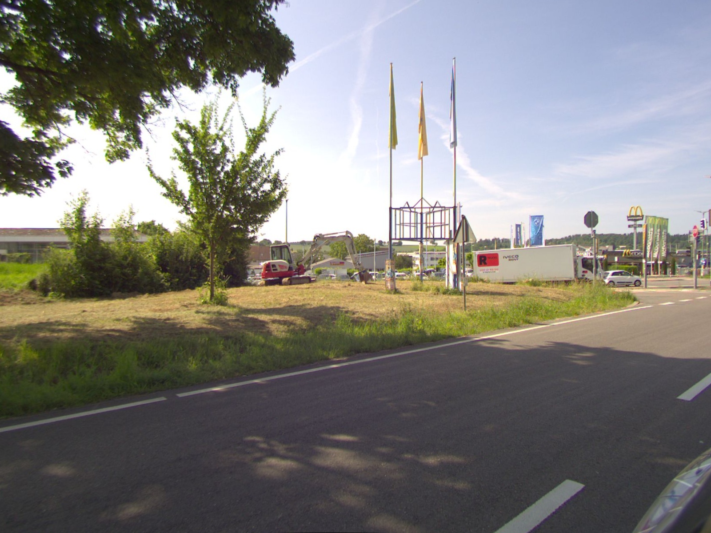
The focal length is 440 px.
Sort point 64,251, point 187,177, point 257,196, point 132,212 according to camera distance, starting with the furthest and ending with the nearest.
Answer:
point 132,212 → point 64,251 → point 187,177 → point 257,196

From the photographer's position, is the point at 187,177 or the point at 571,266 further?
the point at 571,266

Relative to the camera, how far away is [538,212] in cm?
5529

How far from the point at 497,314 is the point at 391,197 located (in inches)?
441

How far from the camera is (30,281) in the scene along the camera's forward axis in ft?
61.4

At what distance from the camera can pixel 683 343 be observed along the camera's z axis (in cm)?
888

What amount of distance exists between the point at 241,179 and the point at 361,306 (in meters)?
5.20

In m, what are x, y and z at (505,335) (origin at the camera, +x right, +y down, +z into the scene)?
(3.20, 1.42, 9.68)

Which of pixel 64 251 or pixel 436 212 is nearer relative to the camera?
pixel 64 251

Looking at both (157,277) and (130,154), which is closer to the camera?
(130,154)

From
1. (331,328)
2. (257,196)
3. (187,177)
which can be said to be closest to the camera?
(331,328)

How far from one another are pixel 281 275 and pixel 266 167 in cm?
1320

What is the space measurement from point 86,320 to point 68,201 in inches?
542

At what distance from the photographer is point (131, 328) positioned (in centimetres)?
898

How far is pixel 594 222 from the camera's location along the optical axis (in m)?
26.0

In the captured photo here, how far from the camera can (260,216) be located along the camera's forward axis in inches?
526

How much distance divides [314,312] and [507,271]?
89.1 feet

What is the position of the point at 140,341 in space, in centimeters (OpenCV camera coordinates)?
(-395, 132, 790)

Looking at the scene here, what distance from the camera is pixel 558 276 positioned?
33531 mm

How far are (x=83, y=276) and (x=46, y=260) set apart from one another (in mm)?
1555

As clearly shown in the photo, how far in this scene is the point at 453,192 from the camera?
73.5ft

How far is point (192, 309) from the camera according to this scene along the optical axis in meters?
12.0

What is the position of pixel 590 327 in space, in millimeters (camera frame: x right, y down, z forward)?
(5737, 1434, 11141)
